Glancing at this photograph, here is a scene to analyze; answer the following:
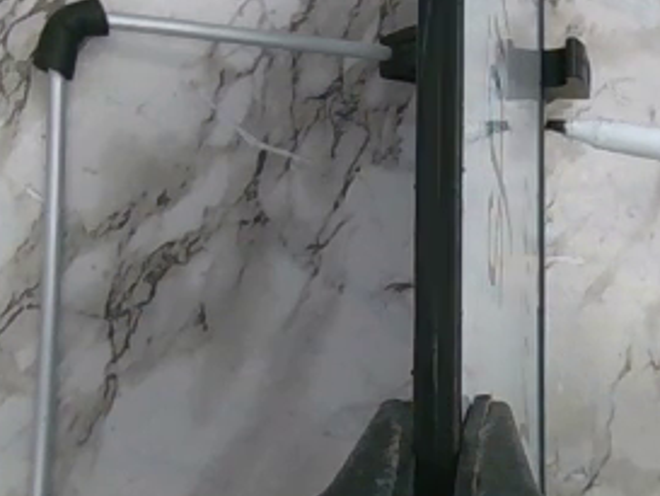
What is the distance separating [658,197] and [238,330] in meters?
0.16

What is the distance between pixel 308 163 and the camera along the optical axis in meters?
0.33

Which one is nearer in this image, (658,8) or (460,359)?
(460,359)

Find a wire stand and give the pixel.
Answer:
(54, 306)

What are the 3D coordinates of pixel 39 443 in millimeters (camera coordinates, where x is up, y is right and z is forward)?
(-52, -76, 291)

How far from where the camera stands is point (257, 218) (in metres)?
0.32

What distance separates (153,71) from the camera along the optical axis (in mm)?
319

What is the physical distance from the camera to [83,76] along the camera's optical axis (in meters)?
0.31

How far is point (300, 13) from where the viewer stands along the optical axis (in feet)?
1.10

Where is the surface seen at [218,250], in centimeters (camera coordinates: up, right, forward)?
(-0.1, -3.1, 31.7)

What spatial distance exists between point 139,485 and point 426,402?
0.20 meters

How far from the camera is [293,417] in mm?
317

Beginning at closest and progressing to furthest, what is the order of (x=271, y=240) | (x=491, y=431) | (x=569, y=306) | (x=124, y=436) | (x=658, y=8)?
1. (x=491, y=431)
2. (x=124, y=436)
3. (x=271, y=240)
4. (x=569, y=306)
5. (x=658, y=8)

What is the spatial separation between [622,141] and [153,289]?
0.14m

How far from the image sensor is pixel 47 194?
30.3 cm

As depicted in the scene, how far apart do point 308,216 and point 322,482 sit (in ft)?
0.27

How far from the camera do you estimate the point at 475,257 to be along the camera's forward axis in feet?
0.46

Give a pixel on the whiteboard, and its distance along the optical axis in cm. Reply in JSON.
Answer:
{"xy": [441, 64], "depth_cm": 12.7}

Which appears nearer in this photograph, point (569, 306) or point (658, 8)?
point (569, 306)
